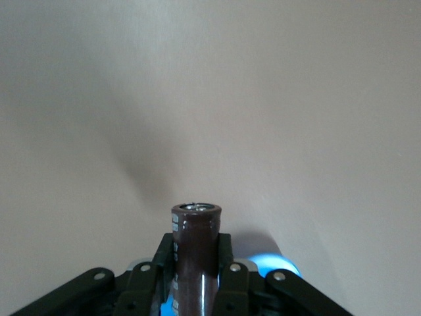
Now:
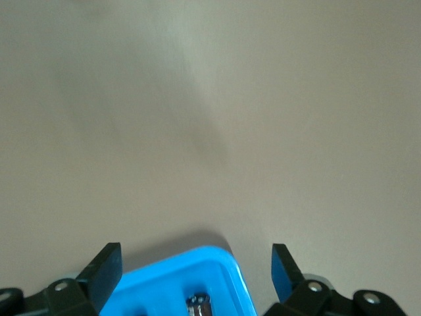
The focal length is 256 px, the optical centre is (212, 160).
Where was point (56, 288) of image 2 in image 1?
on the gripper
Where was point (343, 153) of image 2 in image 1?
[401, 129]
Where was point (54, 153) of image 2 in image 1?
[43, 160]
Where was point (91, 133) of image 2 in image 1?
[92, 128]
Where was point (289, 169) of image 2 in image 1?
[342, 154]
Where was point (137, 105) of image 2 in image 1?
[152, 85]
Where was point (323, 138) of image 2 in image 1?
[380, 114]
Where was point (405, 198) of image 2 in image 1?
out of view
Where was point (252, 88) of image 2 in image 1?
[298, 56]
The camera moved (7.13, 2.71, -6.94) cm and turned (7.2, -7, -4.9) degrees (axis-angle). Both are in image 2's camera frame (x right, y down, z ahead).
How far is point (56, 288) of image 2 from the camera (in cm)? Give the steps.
Same point in image 1: it moves with the camera, so can't triangulate
Estimated depth: about 10.3 cm
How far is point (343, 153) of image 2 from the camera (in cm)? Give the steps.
Same point in image 1: (401, 129)
Lens distortion: small
Corrected for the turn = (401, 129) rotated by (-7.2, 7, 4.9) degrees = (454, 179)
Parallax in x = 454 - 343 = 111 px
Pixels from centre = 454 - 212 = 242 px
Depth = (focal length * move right - pixels from centre * move ahead) / parallax = (256 * 7.13 - 242 * (-6.94)) / 111 = (1825.28 - (-1679.48)) / 111 = 3504.76 / 111 = 31.6 cm
